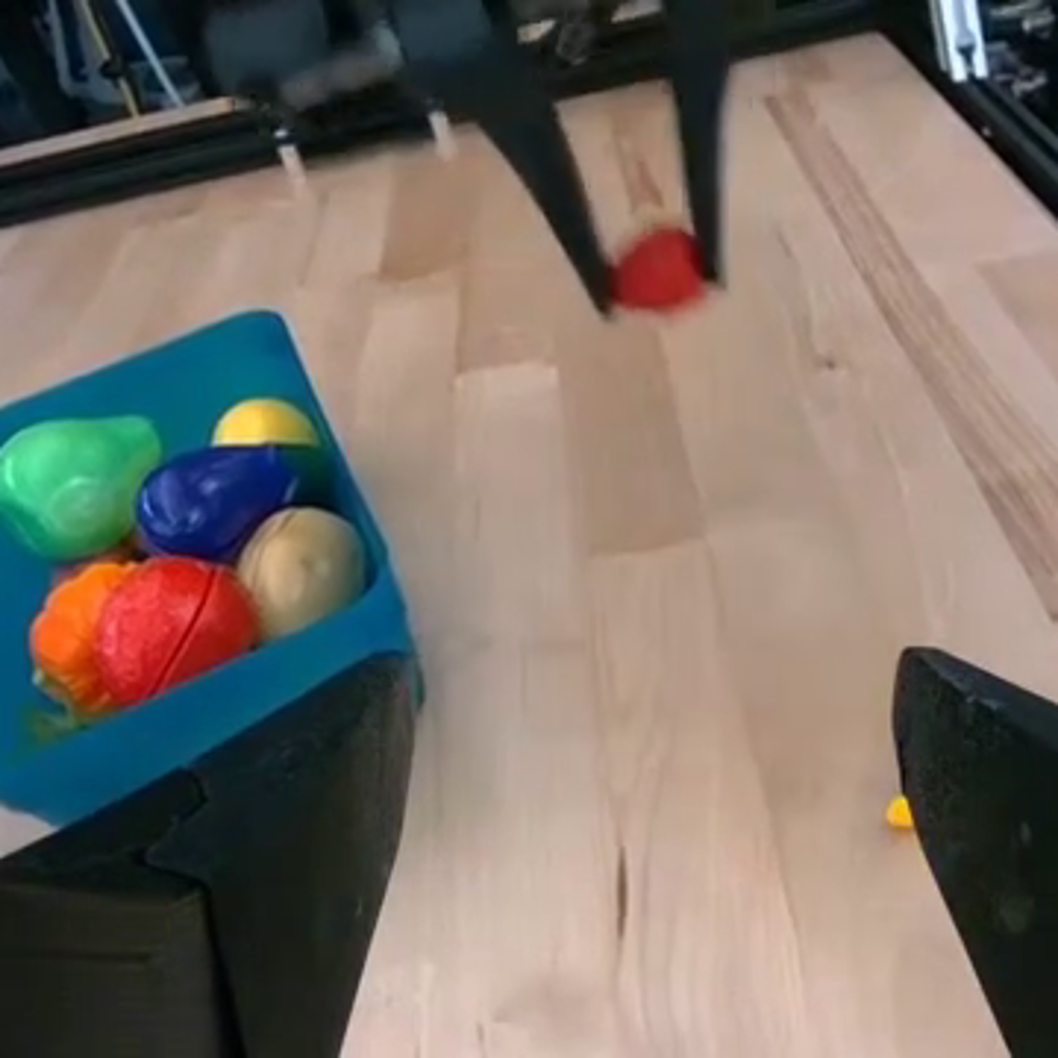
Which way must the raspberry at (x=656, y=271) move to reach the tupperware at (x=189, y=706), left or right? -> Left
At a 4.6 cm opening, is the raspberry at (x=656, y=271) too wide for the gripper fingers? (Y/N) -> N
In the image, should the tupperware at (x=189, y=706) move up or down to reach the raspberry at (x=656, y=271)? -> Up
